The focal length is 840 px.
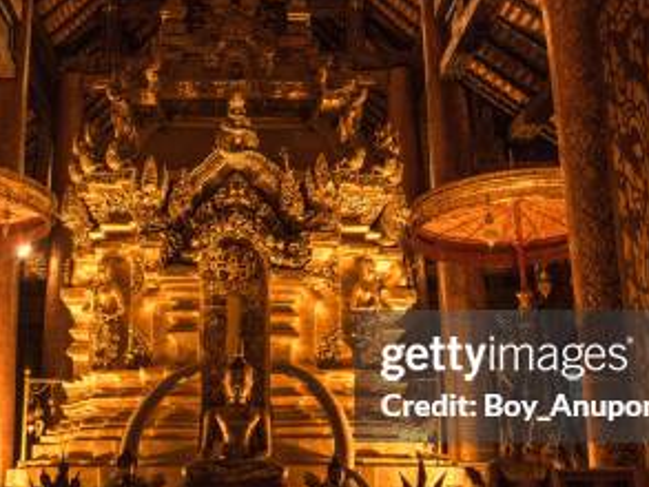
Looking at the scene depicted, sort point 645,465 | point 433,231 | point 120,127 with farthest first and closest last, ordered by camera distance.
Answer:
point 120,127 → point 433,231 → point 645,465

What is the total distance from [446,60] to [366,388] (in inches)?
173

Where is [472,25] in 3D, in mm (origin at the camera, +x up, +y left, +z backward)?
(2571, -1724, -10060)

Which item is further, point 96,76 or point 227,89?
point 96,76

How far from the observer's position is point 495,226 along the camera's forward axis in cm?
853

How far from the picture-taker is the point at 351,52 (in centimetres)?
1497

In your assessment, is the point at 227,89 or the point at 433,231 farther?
the point at 227,89

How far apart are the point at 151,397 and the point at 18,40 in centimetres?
567

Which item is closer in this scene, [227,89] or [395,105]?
[227,89]

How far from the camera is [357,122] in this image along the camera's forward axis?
11187mm

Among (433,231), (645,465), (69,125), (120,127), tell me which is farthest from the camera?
(69,125)

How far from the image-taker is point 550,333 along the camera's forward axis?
8.24 metres

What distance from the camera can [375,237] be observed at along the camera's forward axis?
10666 mm

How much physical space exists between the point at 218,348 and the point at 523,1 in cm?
536

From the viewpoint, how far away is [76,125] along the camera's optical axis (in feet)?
47.8

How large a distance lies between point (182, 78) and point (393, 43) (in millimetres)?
6075

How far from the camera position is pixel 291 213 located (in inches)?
414

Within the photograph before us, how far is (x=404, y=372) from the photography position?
380 inches

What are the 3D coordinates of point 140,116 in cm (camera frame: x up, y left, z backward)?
(175, 253, -1128)

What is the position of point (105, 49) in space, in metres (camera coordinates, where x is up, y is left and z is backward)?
(3.67, 4.14, -15.41)

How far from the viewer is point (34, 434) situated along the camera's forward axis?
10728mm

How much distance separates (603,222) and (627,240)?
8.87 feet

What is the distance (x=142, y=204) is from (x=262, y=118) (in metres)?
2.62
